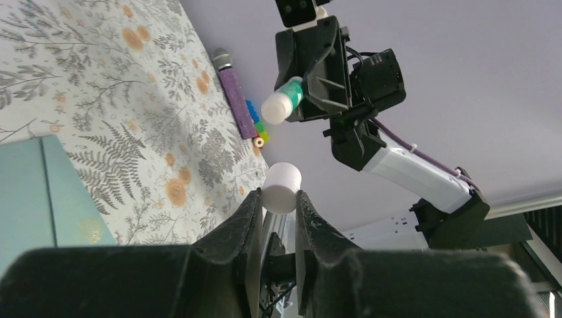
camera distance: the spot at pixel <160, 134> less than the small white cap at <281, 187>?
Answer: no
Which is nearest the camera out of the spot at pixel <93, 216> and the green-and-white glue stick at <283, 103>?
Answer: green-and-white glue stick at <283, 103>
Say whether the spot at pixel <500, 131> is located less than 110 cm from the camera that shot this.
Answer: yes
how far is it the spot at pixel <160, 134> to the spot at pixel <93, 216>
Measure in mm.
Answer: 180
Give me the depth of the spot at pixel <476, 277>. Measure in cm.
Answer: 3.1
